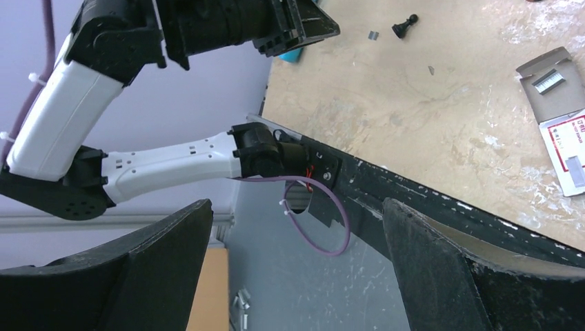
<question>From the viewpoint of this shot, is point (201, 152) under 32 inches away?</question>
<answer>Yes.</answer>
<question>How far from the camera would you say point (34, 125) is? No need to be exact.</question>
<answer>Roughly 13 inches.</answer>
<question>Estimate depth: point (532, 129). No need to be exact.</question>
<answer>It's 11 inches away.</answer>
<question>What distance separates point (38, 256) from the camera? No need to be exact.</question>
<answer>I'd say 25 inches.</answer>
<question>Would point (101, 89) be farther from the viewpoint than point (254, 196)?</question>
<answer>No.</answer>
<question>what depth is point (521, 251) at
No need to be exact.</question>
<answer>Roughly 11 inches.</answer>
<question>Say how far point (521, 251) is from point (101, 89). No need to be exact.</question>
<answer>Close to 18 inches.</answer>
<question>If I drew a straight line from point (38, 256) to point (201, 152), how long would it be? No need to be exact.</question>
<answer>Approximately 20 inches.</answer>
